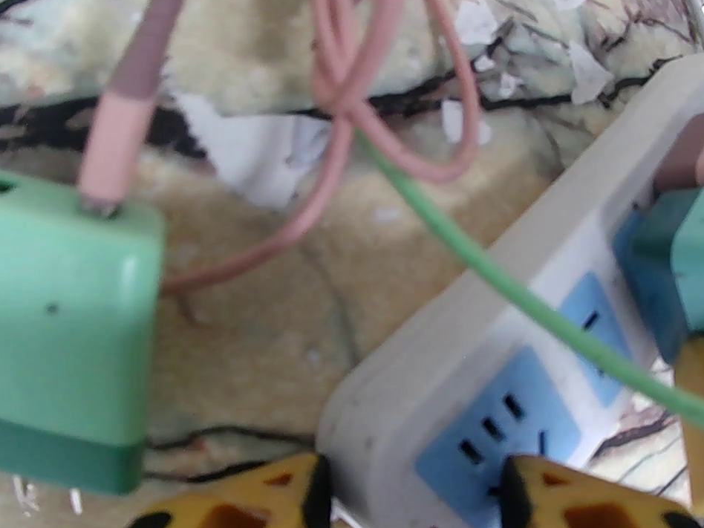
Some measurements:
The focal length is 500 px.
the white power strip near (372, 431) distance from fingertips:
1.4 cm
